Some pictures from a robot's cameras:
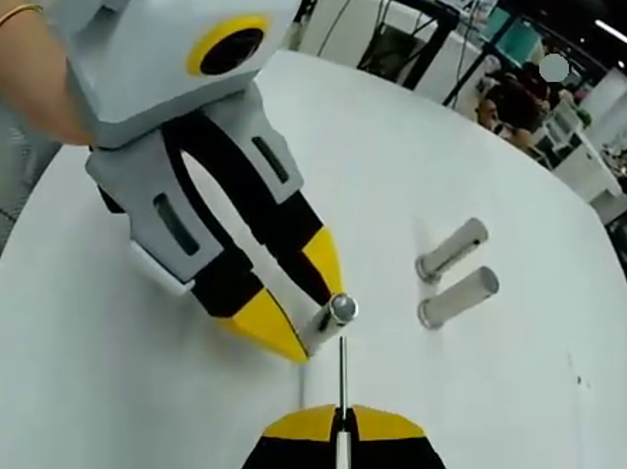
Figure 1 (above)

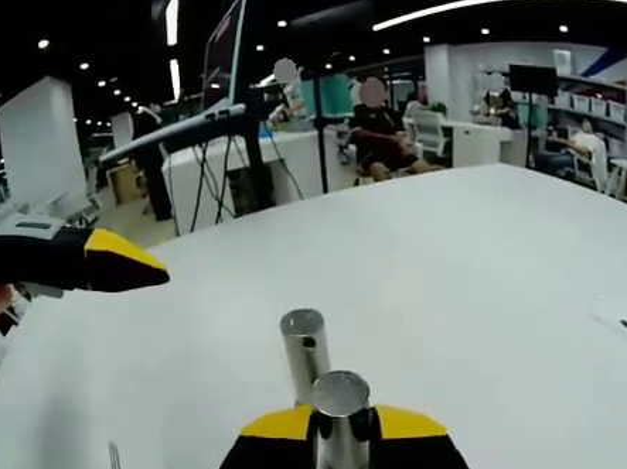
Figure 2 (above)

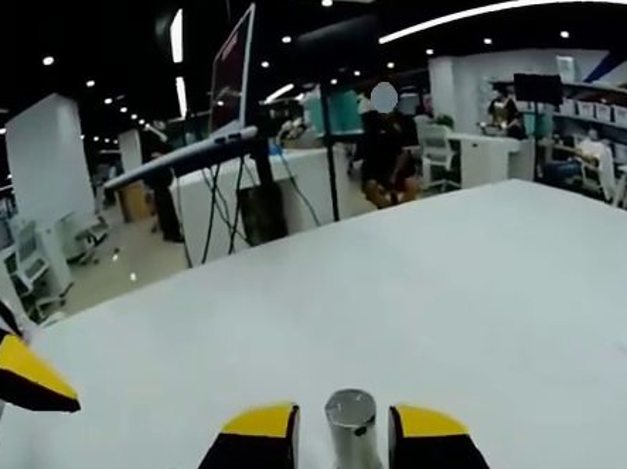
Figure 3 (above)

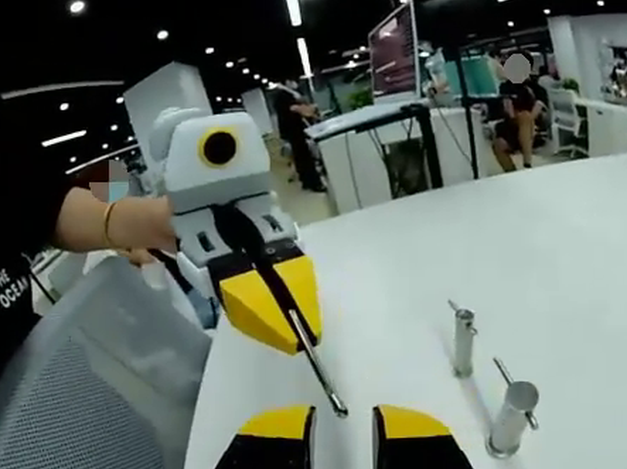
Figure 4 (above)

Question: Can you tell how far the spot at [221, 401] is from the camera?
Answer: about 243 millimeters

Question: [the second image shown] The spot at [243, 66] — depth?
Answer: about 450 millimeters

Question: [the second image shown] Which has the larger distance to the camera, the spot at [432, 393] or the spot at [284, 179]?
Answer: the spot at [284, 179]

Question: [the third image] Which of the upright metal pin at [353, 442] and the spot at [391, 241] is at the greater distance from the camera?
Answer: the spot at [391, 241]

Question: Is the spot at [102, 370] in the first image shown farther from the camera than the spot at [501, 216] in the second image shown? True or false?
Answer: false

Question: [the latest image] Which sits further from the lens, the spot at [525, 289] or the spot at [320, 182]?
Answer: the spot at [320, 182]

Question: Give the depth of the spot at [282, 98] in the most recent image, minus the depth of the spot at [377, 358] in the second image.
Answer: 3164 millimeters

